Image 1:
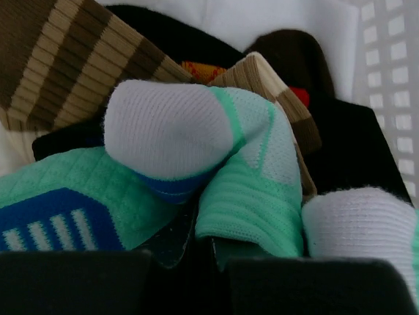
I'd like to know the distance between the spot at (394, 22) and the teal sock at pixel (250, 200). Just about 10.5 cm.
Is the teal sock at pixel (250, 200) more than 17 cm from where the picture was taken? no
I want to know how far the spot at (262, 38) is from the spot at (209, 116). Around 7.4 cm.
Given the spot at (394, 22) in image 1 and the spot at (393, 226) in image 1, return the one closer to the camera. It looks like the spot at (393, 226) in image 1 is nearer.
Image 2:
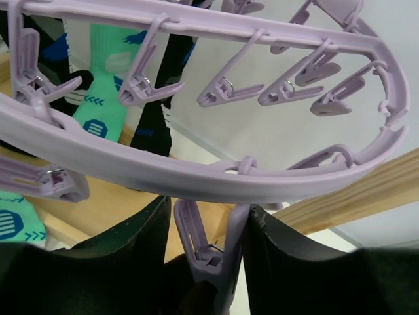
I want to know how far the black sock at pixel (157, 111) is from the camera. Estimated at 47.5 cm.
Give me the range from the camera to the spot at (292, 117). The spot at (292, 117) sits about 55.0 cm away.
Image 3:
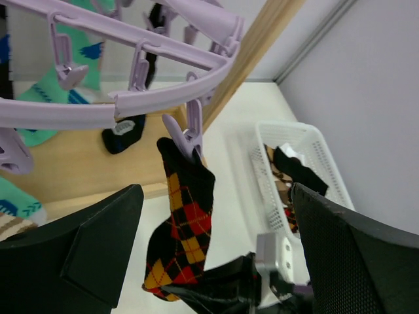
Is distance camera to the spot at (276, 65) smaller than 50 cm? no
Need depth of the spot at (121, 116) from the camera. Somewhere near 16.3 cm.
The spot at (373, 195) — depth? Depth: 83.0 cm.
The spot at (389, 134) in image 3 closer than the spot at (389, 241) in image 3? no
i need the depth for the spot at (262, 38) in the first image 14.3 cm from the camera.
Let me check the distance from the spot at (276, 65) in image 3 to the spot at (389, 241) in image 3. approx 101.3 cm
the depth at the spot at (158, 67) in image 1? Somewhere near 11.8 cm.
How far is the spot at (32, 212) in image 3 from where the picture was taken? Looks like 41.4 cm.
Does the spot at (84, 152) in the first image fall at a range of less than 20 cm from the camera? yes
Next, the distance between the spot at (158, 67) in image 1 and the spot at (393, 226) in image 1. My estimate is 9.9 cm.
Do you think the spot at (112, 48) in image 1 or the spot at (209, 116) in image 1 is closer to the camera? The spot at (209, 116) in image 1.
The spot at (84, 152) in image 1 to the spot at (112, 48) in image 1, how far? ~4.3 cm
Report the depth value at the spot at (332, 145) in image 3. It's roughly 92.5 cm from the lens.
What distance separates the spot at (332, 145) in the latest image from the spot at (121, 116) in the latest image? About 90.8 cm, straight-line.
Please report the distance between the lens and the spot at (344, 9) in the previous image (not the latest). Depth: 23.6 cm.
